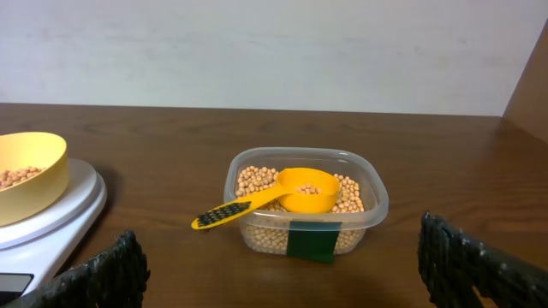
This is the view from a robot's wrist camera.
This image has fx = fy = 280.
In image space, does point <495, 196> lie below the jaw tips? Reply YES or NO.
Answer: NO.
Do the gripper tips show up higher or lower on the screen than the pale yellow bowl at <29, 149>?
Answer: In the image, the gripper tips appear lower than the pale yellow bowl at <29, 149>.
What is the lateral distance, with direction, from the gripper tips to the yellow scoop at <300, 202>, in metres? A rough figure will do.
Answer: 0.03 metres to the right, approximately.
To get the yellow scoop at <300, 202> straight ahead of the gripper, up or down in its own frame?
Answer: In the end effector's frame, pointing straight at the yellow scoop at <300, 202> requires the gripper to move down.
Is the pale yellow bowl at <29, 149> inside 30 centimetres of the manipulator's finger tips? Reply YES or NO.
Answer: NO
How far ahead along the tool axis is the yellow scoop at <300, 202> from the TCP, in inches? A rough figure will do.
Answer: I'd say 6 inches.
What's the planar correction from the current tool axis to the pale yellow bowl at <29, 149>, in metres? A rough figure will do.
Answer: It's 0.28 metres to the left and 0.06 metres down.
